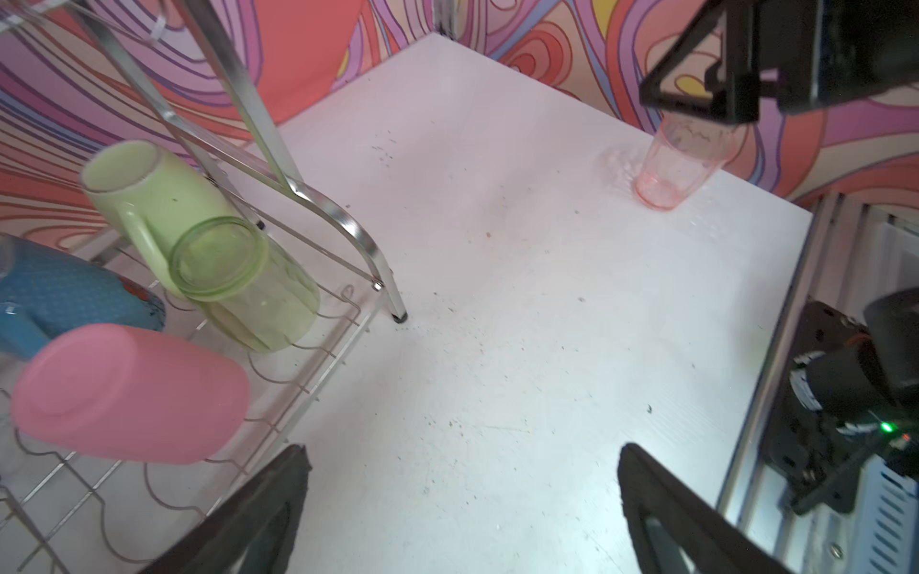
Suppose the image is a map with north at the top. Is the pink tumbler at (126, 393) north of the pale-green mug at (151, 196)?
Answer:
no
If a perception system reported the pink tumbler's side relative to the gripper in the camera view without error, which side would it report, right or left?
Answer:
left
